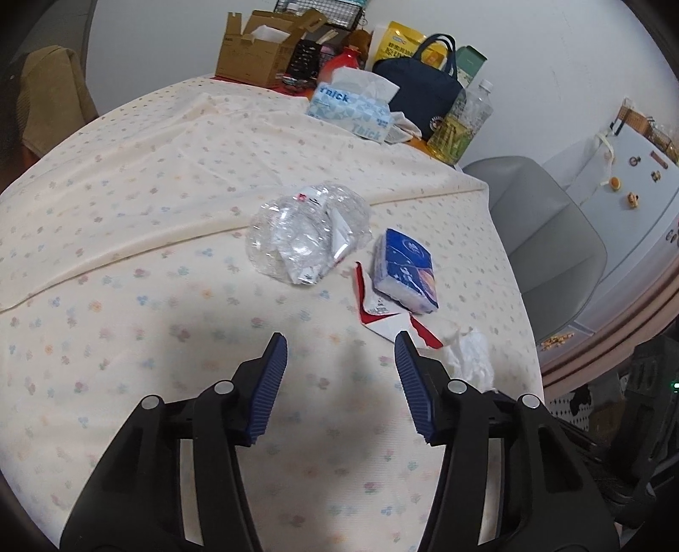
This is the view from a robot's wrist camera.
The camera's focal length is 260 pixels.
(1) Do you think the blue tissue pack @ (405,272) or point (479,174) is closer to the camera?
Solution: The blue tissue pack @ (405,272).
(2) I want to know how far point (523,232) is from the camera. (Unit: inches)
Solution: About 21.4 in.
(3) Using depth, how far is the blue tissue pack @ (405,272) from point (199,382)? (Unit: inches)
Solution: About 6.2 in.
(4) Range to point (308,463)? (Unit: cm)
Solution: About 11.3 cm.
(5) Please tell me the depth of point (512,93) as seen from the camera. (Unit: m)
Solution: About 0.650 m.
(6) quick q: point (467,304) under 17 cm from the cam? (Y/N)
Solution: N.
